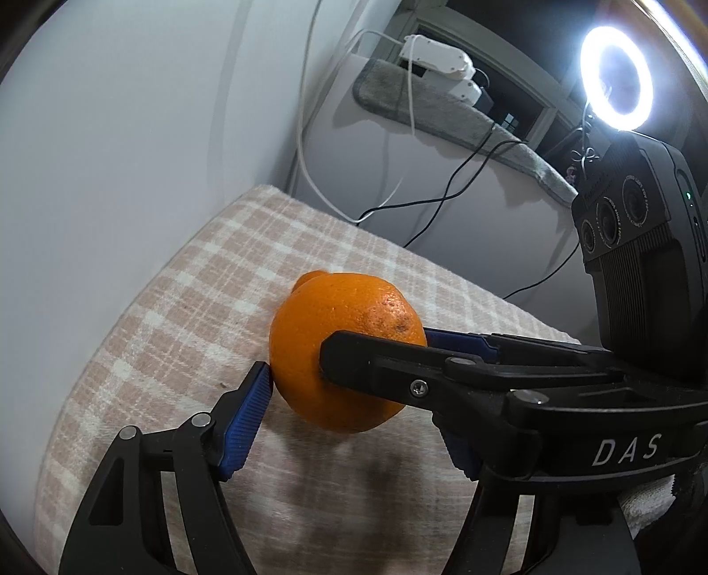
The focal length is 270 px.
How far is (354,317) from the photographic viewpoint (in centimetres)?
10.2

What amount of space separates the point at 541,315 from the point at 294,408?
64.8 cm

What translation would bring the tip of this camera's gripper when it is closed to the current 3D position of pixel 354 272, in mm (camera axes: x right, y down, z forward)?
(6, -55, 118)

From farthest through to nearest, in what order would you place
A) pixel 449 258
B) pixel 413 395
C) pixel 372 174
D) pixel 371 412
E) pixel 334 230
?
pixel 449 258 > pixel 372 174 > pixel 334 230 > pixel 371 412 > pixel 413 395

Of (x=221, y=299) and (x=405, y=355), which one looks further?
(x=221, y=299)

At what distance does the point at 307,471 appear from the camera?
120 millimetres

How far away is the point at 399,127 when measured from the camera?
0.350 m

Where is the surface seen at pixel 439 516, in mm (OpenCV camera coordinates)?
(56, 138, 119)

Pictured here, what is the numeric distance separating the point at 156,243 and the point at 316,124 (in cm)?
32.7

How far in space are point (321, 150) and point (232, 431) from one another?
425mm

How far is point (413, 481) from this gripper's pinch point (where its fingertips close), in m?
0.089

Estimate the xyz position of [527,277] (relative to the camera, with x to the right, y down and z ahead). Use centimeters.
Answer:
(37.4, -3.4, 48.0)

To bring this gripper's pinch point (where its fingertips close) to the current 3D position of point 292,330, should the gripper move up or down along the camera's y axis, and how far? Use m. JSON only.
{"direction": "up", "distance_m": 0.021}

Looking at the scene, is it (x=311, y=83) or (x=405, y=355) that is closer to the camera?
(x=405, y=355)

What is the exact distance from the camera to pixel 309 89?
288 millimetres

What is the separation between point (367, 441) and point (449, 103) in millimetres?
423

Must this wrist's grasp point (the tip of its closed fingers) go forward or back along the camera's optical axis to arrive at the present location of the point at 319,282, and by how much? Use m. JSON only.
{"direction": "back", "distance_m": 0.018}

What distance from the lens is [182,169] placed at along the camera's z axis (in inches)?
5.62

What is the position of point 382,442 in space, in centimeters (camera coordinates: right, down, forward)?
(2.1, 9.1, 14.8)

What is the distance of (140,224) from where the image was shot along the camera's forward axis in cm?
12.3

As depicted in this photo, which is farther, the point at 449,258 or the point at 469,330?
the point at 449,258

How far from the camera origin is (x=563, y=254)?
1.390 ft

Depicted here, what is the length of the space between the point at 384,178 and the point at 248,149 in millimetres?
246

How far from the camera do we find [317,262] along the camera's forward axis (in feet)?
0.777

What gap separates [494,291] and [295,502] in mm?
542

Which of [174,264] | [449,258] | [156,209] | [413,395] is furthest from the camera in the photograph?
[449,258]

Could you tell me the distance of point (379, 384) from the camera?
77mm
